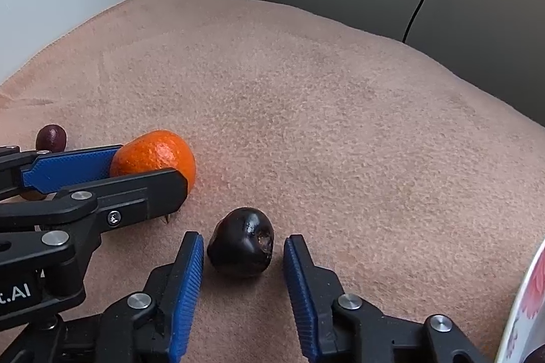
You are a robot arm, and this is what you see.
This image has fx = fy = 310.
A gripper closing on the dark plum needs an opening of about 2.4 cm.
